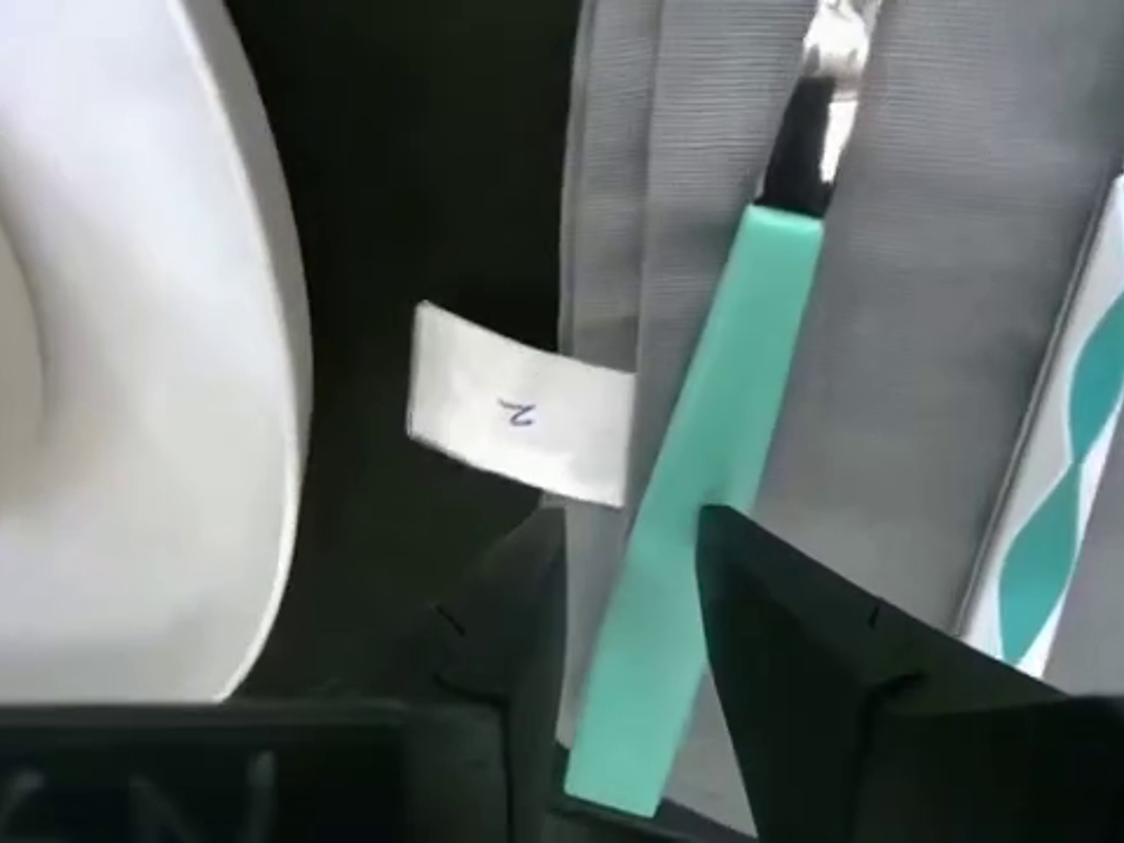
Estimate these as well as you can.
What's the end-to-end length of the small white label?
Approx. 4 cm.
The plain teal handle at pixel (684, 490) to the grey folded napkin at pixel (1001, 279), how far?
Approx. 5 cm.
